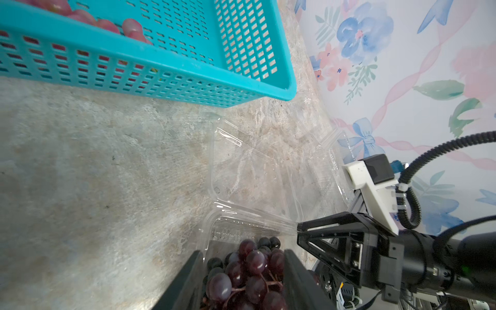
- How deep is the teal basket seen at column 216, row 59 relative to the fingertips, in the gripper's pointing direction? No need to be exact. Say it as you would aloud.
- two hundred fifty-seven millimetres
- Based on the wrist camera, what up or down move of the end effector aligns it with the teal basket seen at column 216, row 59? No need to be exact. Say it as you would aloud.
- ninety-four millimetres up
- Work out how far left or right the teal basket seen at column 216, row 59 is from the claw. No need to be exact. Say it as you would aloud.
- forty-six millimetres left
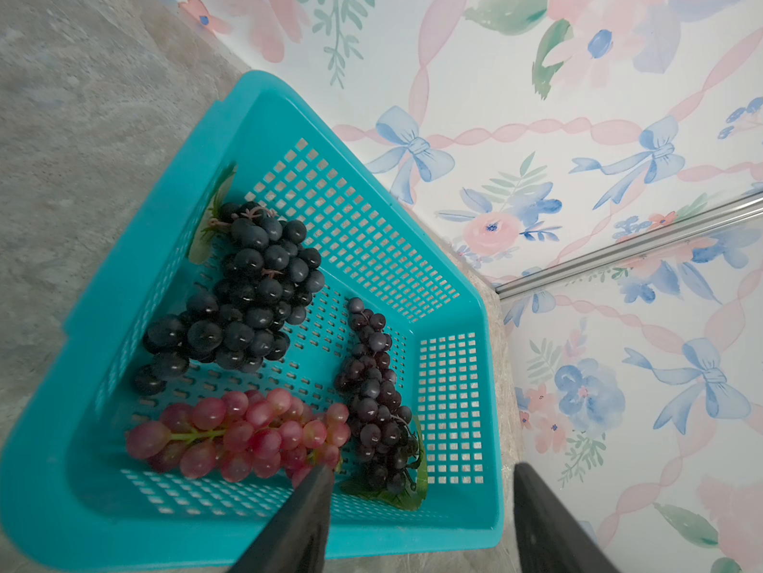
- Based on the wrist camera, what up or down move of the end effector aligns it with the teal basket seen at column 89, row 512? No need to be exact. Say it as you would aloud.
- fourteen millimetres down
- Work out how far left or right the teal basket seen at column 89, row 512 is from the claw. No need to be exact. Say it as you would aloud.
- one hundred four millimetres left
